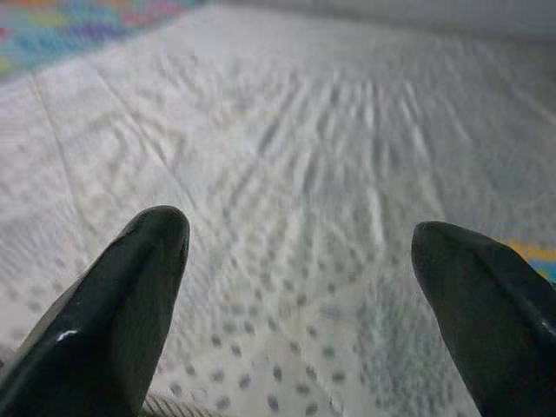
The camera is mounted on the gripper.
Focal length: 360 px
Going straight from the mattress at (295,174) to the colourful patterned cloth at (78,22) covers 82.6 cm.
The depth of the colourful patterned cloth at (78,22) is 87.3 cm.
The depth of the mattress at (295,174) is 39.1 cm.
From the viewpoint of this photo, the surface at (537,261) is 31.0 cm away.
